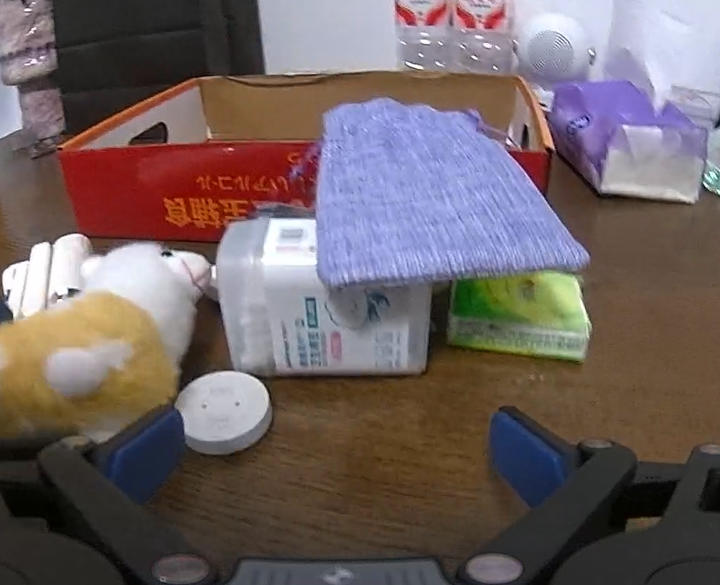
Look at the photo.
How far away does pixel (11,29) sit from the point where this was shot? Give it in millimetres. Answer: 538
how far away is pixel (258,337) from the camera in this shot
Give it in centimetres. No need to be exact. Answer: 21
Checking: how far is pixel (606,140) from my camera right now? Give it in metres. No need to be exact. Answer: 0.36
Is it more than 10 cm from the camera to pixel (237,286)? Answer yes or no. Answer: yes
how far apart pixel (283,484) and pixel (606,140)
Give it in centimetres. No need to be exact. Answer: 33
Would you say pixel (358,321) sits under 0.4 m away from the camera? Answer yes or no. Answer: yes
